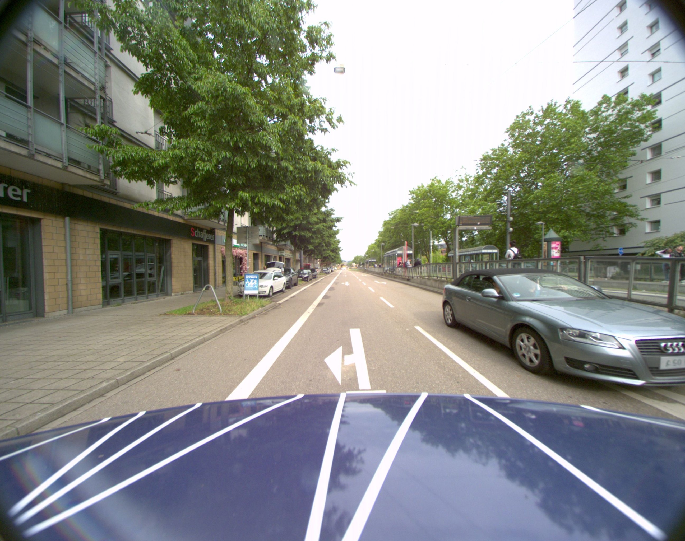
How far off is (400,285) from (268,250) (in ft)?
54.0

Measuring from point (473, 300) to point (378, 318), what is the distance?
139 inches

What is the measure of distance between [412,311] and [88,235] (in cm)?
1181

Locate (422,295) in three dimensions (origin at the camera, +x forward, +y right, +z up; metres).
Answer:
(13.00, 4.24, -1.20)

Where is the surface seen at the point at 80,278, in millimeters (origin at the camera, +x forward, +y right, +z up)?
(8136, -8915, -170)

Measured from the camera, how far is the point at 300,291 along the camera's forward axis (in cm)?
1748

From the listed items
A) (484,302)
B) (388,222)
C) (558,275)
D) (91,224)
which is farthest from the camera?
(388,222)

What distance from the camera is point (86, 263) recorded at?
27.4ft

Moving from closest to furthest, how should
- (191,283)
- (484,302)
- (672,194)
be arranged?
(484,302)
(191,283)
(672,194)

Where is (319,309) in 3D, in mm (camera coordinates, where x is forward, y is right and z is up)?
(9915, -1001, -1491)

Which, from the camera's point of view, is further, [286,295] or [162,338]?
[286,295]

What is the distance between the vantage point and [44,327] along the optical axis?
6.67 meters

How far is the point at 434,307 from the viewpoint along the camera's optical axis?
9456 mm

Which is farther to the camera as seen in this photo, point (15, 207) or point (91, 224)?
point (91, 224)

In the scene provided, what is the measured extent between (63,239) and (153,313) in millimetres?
3383

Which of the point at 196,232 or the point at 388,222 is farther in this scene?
the point at 388,222

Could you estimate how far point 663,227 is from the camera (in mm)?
25984

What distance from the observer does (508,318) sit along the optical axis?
369 centimetres

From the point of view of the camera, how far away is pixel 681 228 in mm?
24624

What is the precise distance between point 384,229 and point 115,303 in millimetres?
70068

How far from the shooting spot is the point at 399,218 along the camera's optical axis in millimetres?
57504

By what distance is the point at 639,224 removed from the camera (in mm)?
28098

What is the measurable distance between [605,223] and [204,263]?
39.7 meters
